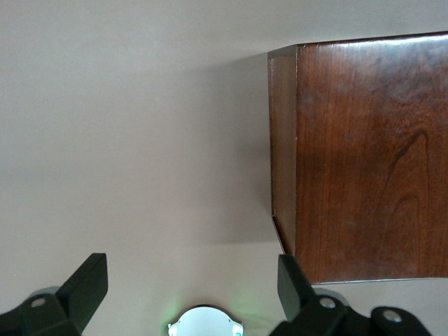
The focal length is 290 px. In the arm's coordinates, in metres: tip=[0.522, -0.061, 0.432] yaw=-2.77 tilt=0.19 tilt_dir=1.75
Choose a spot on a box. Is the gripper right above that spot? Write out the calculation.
Box: pixel (366, 157)
Where the gripper would land: (213, 131)
Gap right in the picture: about 0.205 m
Gap up in the picture: about 0.003 m
Picture right, in the arm's axes = (cos(yaw), sin(yaw)) = (cos(-2.77), sin(-2.77)) = (-0.932, -0.363)
Picture up, in the arm's axes = (-sin(yaw), cos(yaw)) = (0.363, -0.932)
Move = gap right * picture right + gap up * picture up = 0.205 * (-0.932, -0.363) + 0.003 * (0.363, -0.932) = (-0.190, -0.077) m
New position = tip + move = (0.522, -0.061) + (-0.190, -0.077) = (0.332, -0.138) m
Length of the move = sqrt((-0.190)^2 + (-0.077)^2) = 0.205 m
Lined up (within 0.02 m)? 0.205 >= 0.02, so no
